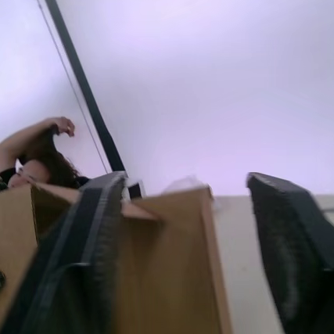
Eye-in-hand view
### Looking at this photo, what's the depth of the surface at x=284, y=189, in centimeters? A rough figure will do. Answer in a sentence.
The range from the camera to the surface at x=284, y=189 is 8 cm.

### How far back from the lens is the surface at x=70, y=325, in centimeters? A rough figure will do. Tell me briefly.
The surface at x=70, y=325 is at a depth of 7 cm.

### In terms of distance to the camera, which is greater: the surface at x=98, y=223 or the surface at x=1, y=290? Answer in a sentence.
Between the surface at x=98, y=223 and the surface at x=1, y=290, the more distant from the lens is the surface at x=1, y=290.

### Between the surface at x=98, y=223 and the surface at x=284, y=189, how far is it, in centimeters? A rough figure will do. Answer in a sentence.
From the surface at x=284, y=189 to the surface at x=98, y=223 it is 5 cm.

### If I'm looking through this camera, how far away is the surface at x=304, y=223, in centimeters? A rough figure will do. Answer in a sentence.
From where the picture was taken, the surface at x=304, y=223 is about 7 cm away.

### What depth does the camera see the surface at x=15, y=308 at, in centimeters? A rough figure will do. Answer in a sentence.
Seen from the camera, the surface at x=15, y=308 lies at a depth of 7 cm.

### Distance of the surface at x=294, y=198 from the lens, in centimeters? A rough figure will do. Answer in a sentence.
From the lens, the surface at x=294, y=198 is about 8 cm away.

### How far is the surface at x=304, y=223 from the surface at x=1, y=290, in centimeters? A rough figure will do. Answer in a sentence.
The actual distance between the surface at x=304, y=223 and the surface at x=1, y=290 is close to 17 cm.

